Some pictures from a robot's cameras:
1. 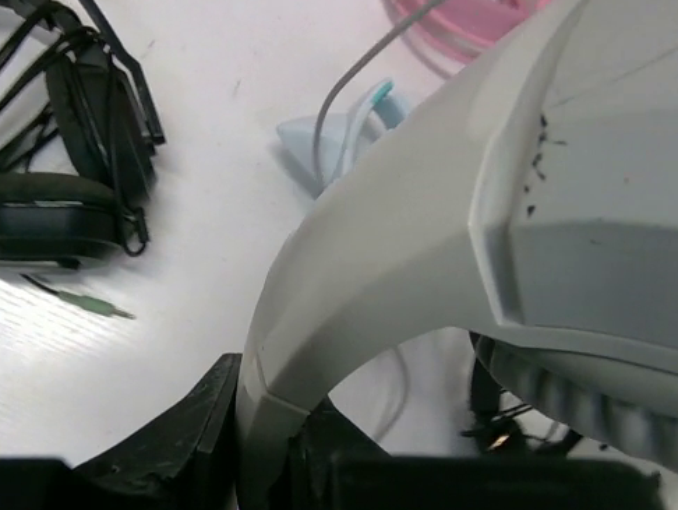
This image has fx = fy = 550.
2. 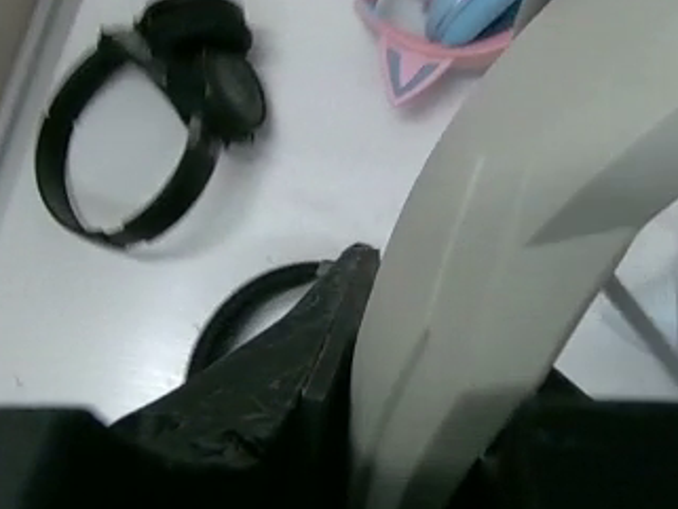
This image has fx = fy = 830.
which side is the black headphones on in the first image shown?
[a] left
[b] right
[a] left
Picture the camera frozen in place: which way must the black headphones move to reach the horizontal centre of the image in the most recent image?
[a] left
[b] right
[b] right
